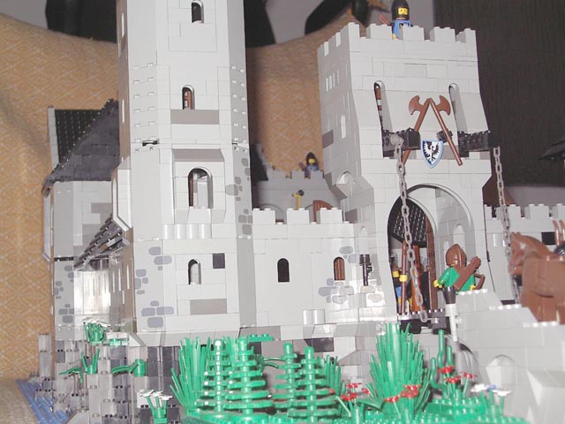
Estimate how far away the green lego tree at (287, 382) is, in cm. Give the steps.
Opposite edges: (292, 344), (278, 411)
Actual size ≈ 3.5 cm
Apparent size = √((292 - 278)² + (411 - 344)²) = 68 px
Focal length ≈ 1030 px
Distance = focal length · actual size / apparent size = 1030 · 3.5 / 68 = 53.0 cm
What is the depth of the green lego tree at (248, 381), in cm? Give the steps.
Opposite edges: (237, 339), (261, 422)
Actual size ≈ 4.1 cm
Apparent size = √((261 - 237)² + (422 - 339)²) = 86 px
Distance = focal length · actual size / apparent size = 1030 · 4.1 / 86 = 49.1 cm
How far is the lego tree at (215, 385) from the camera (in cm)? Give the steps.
Opposite edges: (216, 339), (210, 421)
Actual size ≈ 4.1 cm
Apparent size = √((216 - 210)² + (421 - 339)²) = 82 px
Distance = focal length · actual size / apparent size = 1030 · 4.1 / 82 = 51.5 cm
